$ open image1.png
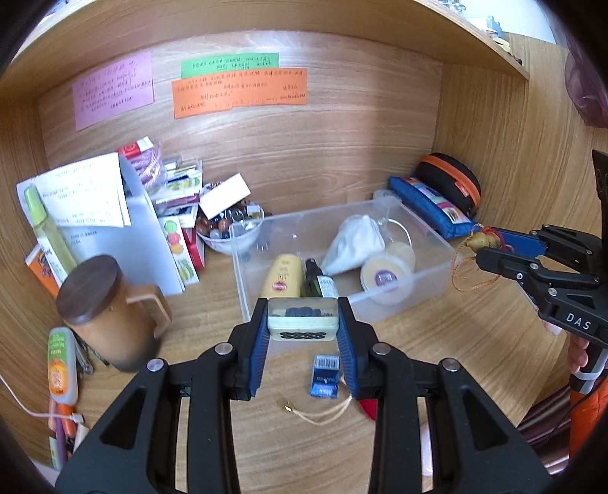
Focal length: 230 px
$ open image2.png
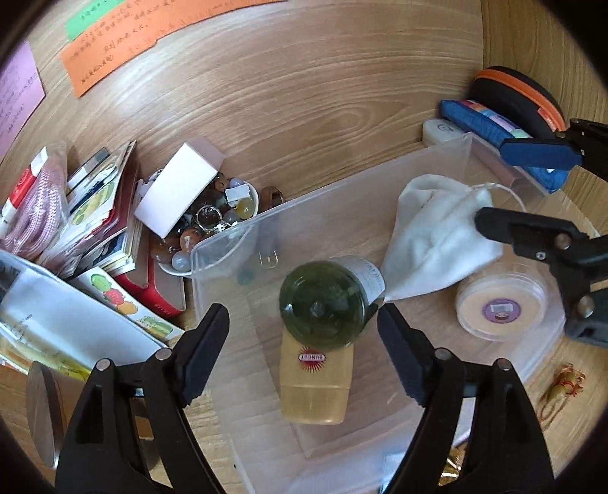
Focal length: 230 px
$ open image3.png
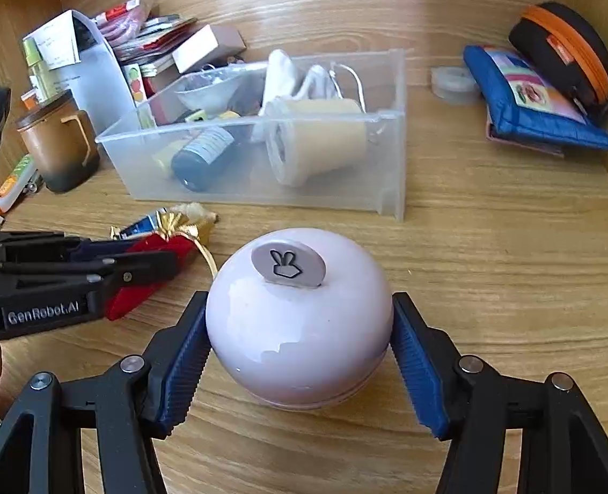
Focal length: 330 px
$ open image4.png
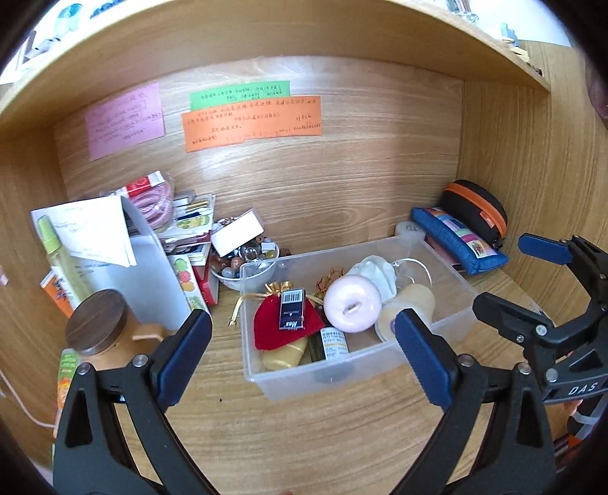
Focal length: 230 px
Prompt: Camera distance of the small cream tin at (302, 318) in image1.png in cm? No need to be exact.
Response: 10

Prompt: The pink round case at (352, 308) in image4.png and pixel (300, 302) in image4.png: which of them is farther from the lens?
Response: pixel (300, 302) in image4.png

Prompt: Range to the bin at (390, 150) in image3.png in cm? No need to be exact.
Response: 18

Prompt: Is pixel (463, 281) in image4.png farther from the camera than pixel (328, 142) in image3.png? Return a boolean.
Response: True

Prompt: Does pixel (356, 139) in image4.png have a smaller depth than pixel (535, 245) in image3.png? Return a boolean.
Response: False

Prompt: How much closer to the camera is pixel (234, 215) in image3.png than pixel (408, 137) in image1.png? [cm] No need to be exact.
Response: 18

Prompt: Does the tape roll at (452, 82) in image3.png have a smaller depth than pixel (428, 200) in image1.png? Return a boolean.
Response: True

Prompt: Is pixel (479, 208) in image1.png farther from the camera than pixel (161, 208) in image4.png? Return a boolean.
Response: True

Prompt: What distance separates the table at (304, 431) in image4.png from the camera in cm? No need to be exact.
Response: 18

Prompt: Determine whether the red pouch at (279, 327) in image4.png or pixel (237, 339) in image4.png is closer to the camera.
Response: red pouch at (279, 327) in image4.png

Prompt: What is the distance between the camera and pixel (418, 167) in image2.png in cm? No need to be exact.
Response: 16

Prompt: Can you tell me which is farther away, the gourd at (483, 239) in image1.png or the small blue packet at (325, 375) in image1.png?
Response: small blue packet

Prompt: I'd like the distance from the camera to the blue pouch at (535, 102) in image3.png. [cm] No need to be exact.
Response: 20

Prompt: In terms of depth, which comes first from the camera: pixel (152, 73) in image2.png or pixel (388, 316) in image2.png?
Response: pixel (388, 316) in image2.png

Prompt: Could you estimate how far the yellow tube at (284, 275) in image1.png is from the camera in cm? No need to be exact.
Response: 29

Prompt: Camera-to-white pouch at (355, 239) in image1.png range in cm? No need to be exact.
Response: 27

